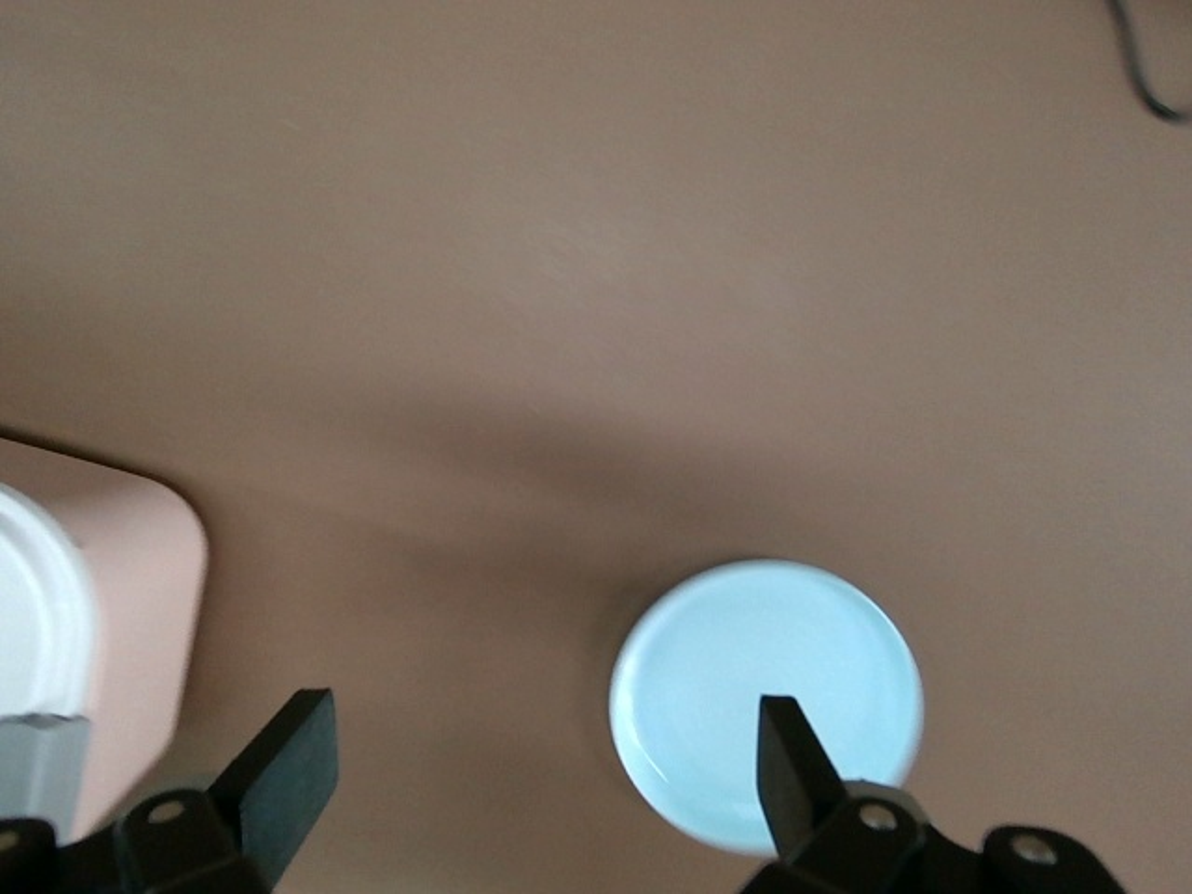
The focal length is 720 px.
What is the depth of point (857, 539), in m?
0.437
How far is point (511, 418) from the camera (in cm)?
43.3
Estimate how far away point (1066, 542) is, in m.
0.435
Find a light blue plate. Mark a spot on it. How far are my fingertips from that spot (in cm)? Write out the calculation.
Where the fingertips would meet: at (553, 712), depth ≈ 16.4 cm
Light blue plate: at (747, 632), depth ≈ 44.2 cm
Forward = object depth − fingertip depth = 44.2 − 16.4 = 27.8 cm
Right of the fingertips ≈ 10.1 cm
Down from the fingertips ≈ 5.2 cm
Distance = √(forward² + right² + down²) = √(27.8² + 10.1² + 5.2²) = 30.0 cm
